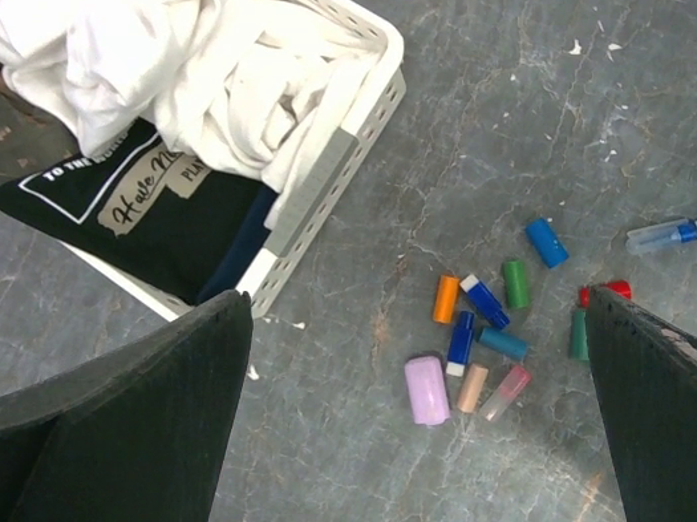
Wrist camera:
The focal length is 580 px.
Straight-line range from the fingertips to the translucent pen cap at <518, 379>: 239 mm.
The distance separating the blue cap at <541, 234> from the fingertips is 231 mm.
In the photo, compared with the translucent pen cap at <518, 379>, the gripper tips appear higher.
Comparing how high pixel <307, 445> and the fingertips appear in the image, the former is lower.
